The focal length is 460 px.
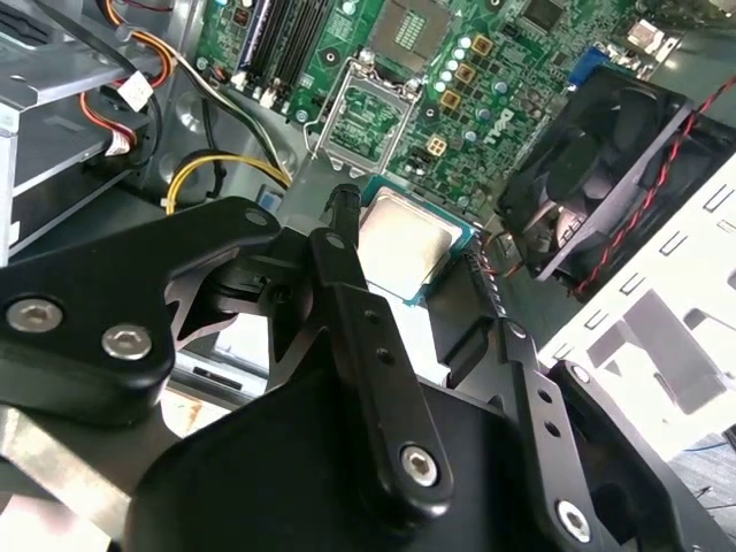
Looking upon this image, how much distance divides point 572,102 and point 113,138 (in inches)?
10.58

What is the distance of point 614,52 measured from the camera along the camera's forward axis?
0.927 feet

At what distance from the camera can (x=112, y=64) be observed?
0.772ft

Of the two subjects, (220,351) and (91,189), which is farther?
(91,189)

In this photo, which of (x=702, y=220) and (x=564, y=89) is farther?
(x=564, y=89)

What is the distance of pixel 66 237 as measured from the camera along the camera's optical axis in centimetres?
28.6

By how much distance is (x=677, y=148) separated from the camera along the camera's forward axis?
175 mm

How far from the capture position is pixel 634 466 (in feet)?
0.307

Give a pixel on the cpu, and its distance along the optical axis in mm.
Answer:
(403, 244), 149 mm

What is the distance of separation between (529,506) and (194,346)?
0.676 feet

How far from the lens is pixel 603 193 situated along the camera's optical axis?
20.7 cm

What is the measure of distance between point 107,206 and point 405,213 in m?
0.275

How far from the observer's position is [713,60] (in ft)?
0.702

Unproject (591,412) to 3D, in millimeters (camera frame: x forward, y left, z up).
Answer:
(106, -53, -33)

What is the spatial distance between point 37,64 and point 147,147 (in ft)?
0.443

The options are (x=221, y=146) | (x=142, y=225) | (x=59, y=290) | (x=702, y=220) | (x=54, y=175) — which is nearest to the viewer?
(x=59, y=290)

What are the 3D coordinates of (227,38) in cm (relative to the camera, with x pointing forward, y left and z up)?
(29.1, 9.0, 15.1)

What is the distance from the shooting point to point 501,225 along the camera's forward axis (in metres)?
0.311
